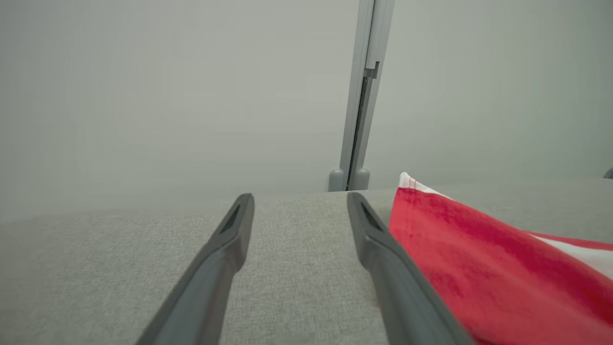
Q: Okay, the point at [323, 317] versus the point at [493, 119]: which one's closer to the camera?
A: The point at [323, 317].
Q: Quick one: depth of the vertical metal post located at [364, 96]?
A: Approx. 57.0 centimeters.
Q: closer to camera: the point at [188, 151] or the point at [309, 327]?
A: The point at [309, 327].
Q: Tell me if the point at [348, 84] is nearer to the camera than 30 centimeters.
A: No.
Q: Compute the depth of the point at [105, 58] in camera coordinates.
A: Approx. 43.5 centimeters.
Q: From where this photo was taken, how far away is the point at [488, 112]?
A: Approx. 62.1 centimeters.
